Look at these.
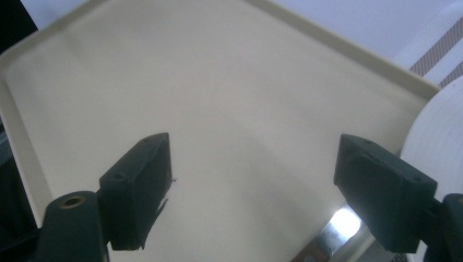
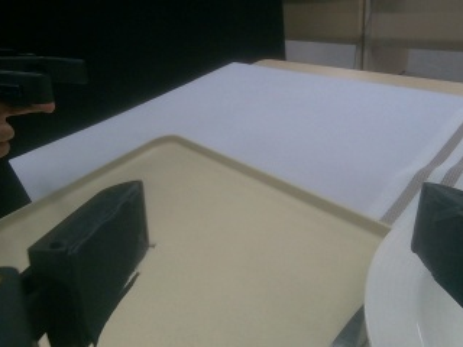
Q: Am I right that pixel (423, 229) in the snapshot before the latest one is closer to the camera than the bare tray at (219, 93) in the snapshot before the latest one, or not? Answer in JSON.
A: {"result": true}
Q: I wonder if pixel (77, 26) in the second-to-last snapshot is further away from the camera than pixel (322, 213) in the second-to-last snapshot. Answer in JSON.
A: {"result": true}
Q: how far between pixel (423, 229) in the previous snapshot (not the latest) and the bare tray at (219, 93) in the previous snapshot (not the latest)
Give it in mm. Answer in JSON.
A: {"result_mm": 167}
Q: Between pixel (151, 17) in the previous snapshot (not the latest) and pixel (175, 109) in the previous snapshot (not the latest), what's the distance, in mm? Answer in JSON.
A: {"result_mm": 137}
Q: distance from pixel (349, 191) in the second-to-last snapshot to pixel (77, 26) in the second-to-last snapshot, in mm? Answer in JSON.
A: {"result_mm": 342}
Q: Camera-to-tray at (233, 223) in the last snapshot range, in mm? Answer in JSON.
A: {"result_mm": 308}
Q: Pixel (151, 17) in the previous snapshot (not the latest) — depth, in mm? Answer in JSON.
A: {"result_mm": 272}
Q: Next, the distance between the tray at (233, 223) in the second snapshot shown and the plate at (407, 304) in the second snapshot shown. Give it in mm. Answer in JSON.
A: {"result_mm": 166}
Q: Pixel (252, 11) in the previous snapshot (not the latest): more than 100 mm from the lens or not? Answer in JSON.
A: {"result": true}
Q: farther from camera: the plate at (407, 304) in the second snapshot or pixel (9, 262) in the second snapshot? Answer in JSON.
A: {"result": "pixel (9, 262) in the second snapshot"}
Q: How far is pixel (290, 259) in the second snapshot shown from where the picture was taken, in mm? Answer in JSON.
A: {"result_mm": 259}
